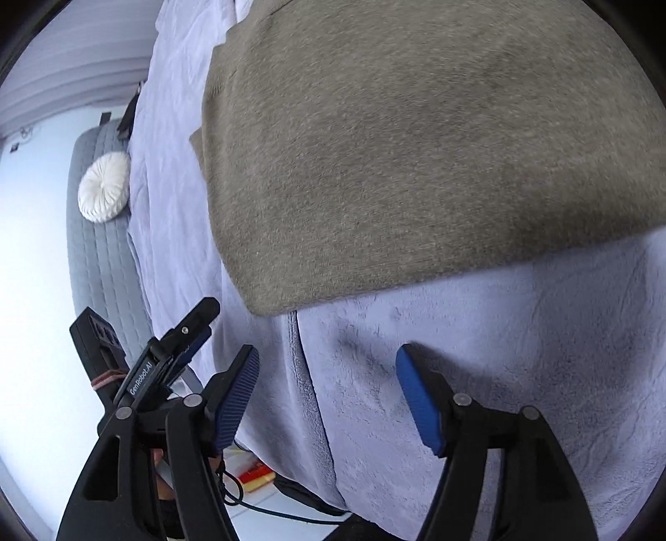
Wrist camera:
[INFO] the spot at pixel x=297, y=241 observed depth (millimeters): 150
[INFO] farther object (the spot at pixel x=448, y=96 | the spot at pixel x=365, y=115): spot at pixel x=365, y=115
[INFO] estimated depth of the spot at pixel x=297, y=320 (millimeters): 169
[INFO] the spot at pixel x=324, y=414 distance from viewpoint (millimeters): 172
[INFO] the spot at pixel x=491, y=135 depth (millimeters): 64
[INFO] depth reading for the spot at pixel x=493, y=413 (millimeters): 63
